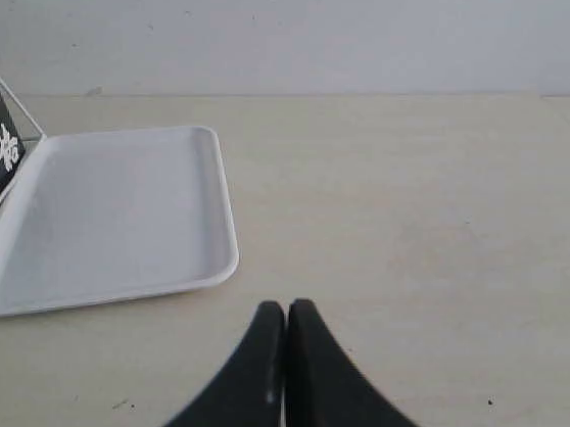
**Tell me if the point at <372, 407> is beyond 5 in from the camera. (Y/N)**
N

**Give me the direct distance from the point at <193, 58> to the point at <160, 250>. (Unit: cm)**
I get 32.1 cm.

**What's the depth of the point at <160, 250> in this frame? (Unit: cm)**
The depth is 41.0 cm.

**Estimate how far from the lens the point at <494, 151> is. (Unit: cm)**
The camera is 54.8 cm from the point at <494, 151>.

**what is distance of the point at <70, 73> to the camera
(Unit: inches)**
It's 25.5 in away.

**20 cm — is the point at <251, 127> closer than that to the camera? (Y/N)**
N

